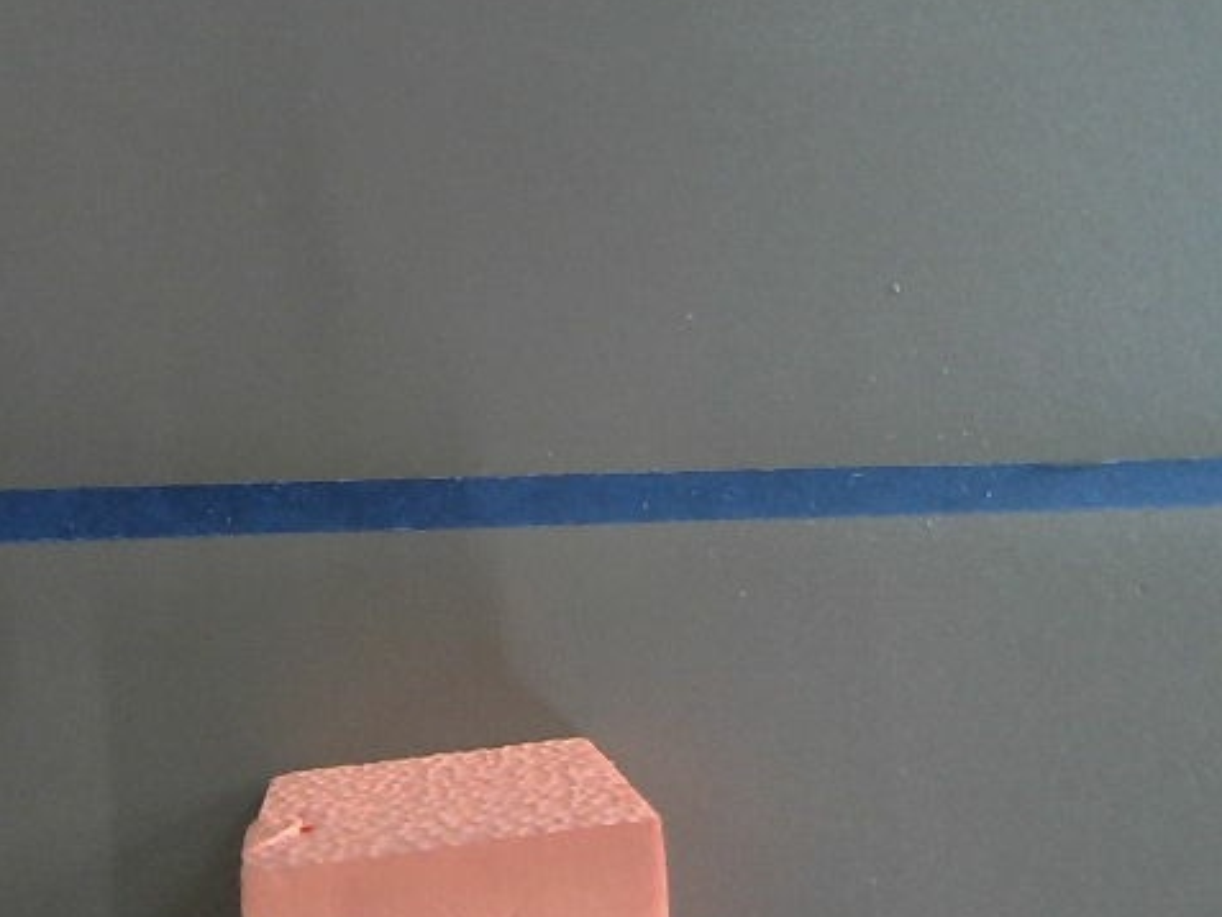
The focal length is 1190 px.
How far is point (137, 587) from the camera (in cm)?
22.3
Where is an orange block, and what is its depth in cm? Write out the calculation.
Location: (482, 867)
Opposite edges: (244, 864), (664, 864)
Size in pixels = 664 − 244 = 420 px
True size ≈ 5.9 cm
Distance = focal length × true size / size in pixels = 1190 × 5.9 / 420 = 16.7 cm
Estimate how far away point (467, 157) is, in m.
0.238
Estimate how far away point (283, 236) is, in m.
0.233
